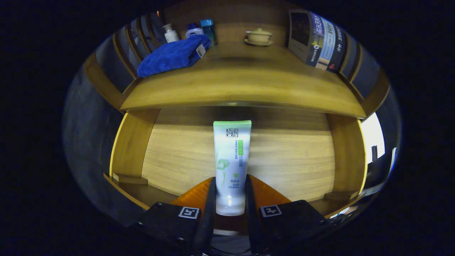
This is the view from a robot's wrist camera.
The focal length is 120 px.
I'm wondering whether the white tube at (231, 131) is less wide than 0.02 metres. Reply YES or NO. NO
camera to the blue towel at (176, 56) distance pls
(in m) 0.187 metres
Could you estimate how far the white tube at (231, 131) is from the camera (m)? 0.125 metres
